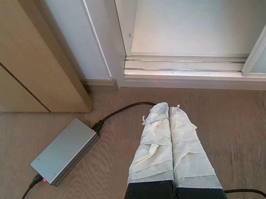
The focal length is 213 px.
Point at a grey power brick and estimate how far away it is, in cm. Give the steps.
Location: (65, 150)
Opposite edges: (41, 177), (88, 126)
Apparent size = sqrt((88 - 41)^2 + (177 - 126)^2) = 69 px
Actual size ≈ 21.1 cm
Depth = focal length * actual size / apparent size = 213 * 21.1 / 69 = 65.1 cm
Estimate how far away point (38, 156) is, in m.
0.684
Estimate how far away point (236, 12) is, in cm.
89.8
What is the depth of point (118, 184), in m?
0.689
